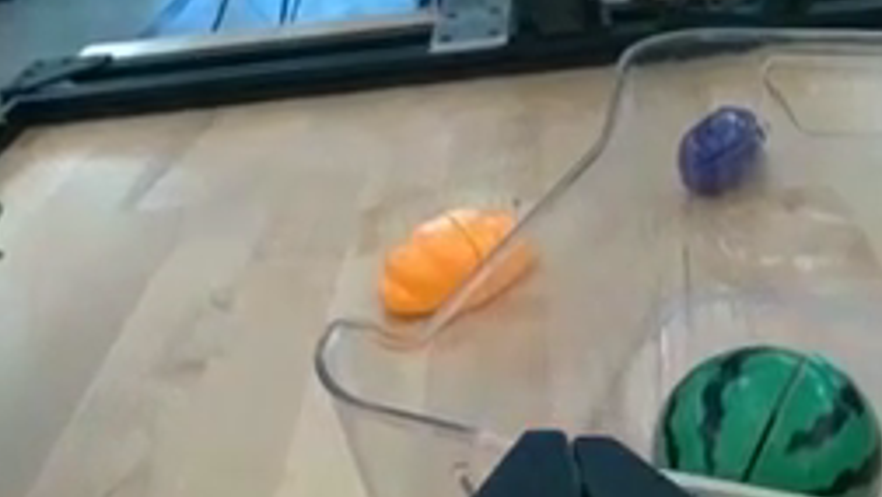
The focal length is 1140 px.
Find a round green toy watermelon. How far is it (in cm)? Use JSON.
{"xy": [768, 425], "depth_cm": 30.7}
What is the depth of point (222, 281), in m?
0.537
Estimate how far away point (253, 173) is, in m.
0.651
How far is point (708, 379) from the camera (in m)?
0.329
